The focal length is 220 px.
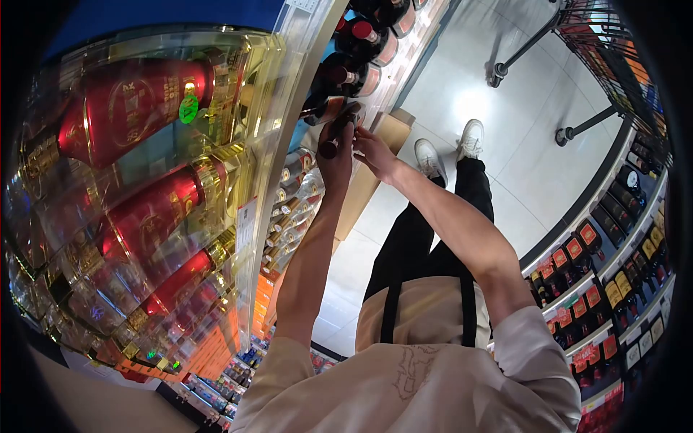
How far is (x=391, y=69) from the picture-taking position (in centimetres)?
49.6

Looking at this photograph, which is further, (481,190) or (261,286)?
(261,286)

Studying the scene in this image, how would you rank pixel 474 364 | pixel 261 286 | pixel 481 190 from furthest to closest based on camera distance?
pixel 261 286 → pixel 481 190 → pixel 474 364

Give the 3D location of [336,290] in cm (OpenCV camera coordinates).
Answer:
(-6.2, 67.0, 195.0)

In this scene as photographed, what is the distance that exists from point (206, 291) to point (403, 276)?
46.4 centimetres

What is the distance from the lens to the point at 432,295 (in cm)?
44.2

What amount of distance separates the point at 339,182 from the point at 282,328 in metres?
0.287

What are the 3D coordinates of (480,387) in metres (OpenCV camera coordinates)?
(0.163, 0.203, 0.166)

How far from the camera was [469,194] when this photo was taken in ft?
2.114

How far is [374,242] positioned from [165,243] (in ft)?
4.091

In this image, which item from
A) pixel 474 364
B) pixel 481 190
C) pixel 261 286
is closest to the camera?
pixel 474 364

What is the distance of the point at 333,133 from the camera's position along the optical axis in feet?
1.439

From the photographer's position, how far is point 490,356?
206 mm

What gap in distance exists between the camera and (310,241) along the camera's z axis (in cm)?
39.2

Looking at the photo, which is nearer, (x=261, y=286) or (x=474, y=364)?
(x=474, y=364)

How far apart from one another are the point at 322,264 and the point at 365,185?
0.451 metres

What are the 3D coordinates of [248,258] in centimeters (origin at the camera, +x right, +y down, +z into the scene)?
(-17.5, 7.7, 38.0)

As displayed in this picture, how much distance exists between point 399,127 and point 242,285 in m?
0.609

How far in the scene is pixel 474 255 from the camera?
0.269m

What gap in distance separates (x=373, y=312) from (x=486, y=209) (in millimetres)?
439

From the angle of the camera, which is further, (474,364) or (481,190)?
(481,190)

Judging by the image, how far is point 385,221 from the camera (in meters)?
1.318

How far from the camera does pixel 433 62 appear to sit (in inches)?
32.10
